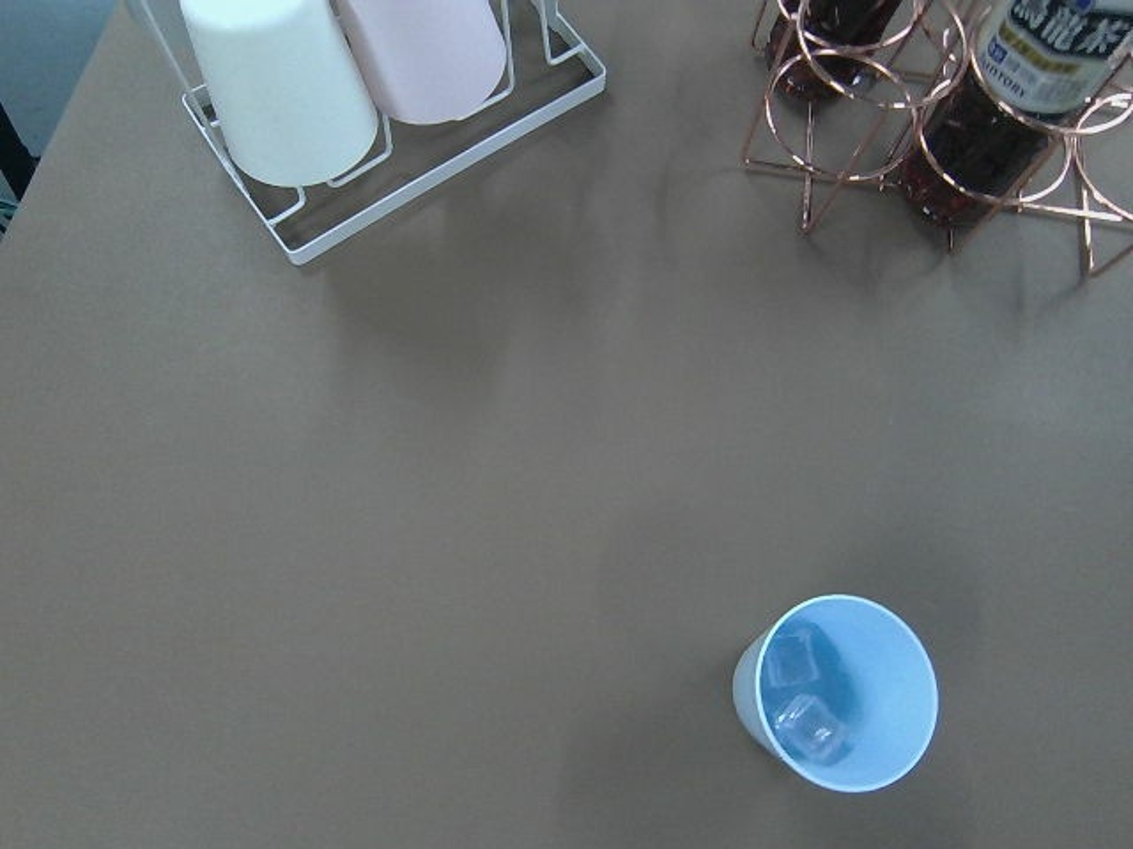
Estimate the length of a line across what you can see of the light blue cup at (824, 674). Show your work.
Actual span ≈ 8.4 cm
Edge pixels: (773, 624), (914, 764)
Span in the image = √((914 − 773)² + (764 − 624)²) = 199 px
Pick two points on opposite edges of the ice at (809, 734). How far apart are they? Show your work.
Actual span ≈ 2.7 cm
Edge pixels: (791, 753), (831, 713)
Span in the image = √((831 − 791)² + (753 − 713)²) = 57 px
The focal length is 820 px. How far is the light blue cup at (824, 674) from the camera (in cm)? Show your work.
Distance from the camera = focal length × actual span ÷ span in the image = 820 × 8.4 ÷ 199 = 34.6 cm
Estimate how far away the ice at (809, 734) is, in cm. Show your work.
Distance from the camera = focal length × actual span ÷ span in the image = 820 × 2.7 ÷ 57 = 38.8 cm
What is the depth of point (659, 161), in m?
0.508
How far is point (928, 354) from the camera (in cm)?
47.5
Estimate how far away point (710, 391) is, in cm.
46.3
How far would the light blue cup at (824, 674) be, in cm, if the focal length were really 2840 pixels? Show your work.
Distance from the camera = focal length × actual span ÷ span in the image = 2840 × 8.4 ÷ 199 = 119.9 cm
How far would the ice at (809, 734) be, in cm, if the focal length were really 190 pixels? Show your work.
Distance from the camera = focal length × actual span ÷ span in the image = 190 × 2.7 ÷ 57 = 9.0 cm
